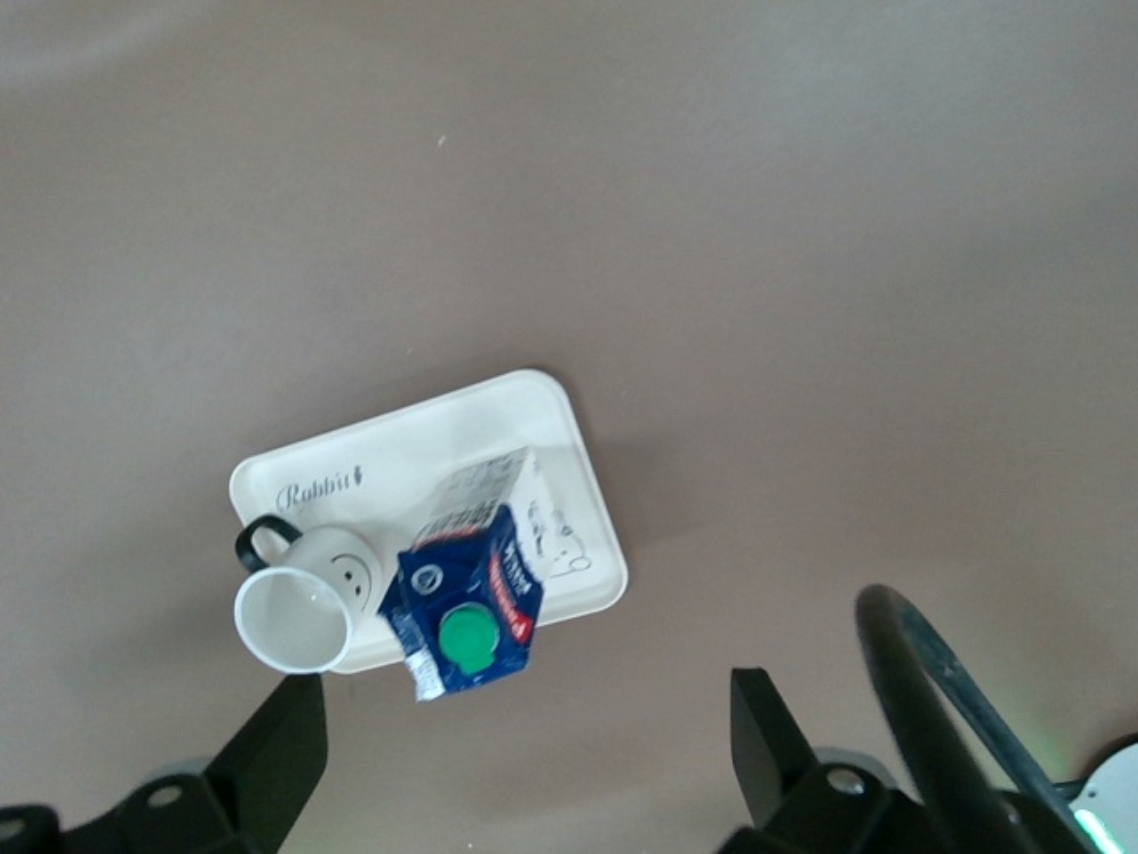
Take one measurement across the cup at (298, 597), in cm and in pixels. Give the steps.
Physical size ≈ 9.4 cm
Edges: (240, 586), (362, 609)
Size in the image = √((362 − 240)² + (609 − 586)²) = 124 px
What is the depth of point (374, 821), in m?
0.714
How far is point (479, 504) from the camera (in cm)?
48.0
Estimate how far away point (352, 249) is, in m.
0.534
